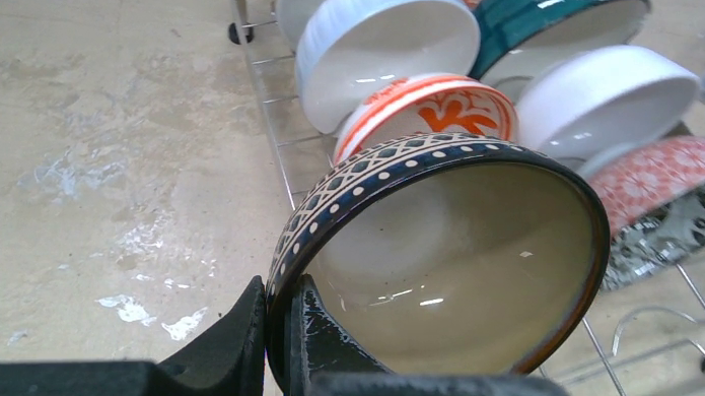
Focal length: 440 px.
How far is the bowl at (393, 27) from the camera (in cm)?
24.8
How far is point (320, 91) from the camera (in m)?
0.269
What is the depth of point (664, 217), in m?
0.266
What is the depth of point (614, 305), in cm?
32.2
